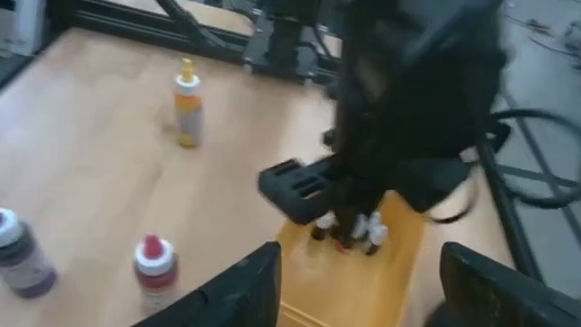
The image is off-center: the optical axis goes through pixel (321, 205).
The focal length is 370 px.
**Locate the yellow bottle relative to the gripper fingertips. Express the answer as x, y, z in cm on the camera axes x right, y down, z forward.**
(-17.0, -14.1, 33.7)

